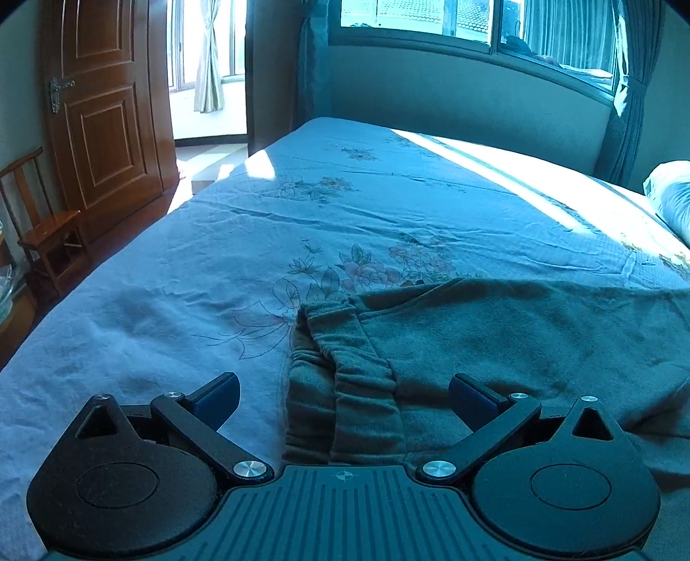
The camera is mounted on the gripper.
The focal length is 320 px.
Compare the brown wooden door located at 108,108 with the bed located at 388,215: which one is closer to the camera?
bed

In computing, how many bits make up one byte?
Eight bits

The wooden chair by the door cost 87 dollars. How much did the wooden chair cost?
The wooden chair cost 87 dollars.

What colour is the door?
Brown

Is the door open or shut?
Open

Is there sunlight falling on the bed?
Yes, bright sunlight is falling on part of the bed.

